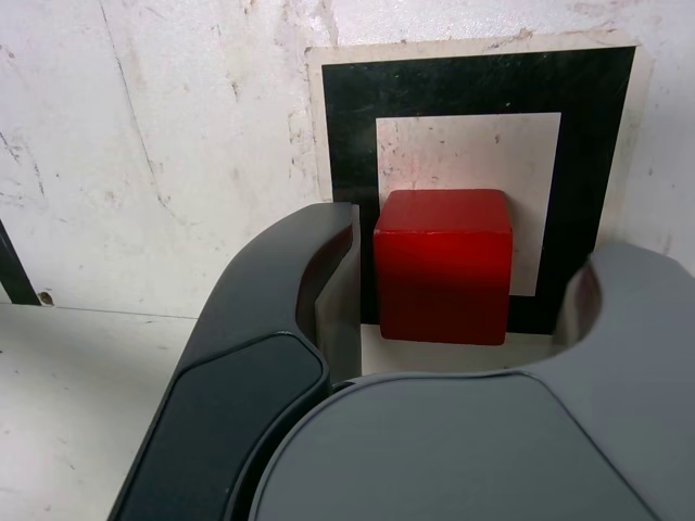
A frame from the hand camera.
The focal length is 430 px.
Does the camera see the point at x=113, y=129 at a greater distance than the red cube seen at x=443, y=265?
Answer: yes
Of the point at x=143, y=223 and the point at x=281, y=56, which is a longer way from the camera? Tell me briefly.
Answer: Probably the point at x=143, y=223.
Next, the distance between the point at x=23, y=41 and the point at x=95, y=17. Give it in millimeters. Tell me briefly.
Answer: Roughly 36 millimeters in a straight line.
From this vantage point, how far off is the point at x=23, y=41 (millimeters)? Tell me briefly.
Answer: Approximately 164 millimeters.
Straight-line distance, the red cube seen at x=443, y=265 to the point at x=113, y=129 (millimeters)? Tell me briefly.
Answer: 144 millimeters
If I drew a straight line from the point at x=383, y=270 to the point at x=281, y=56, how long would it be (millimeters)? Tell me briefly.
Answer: Looks like 83 millimeters.
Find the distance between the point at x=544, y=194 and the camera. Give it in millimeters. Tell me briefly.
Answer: It's roughly 148 millimeters from the lens.
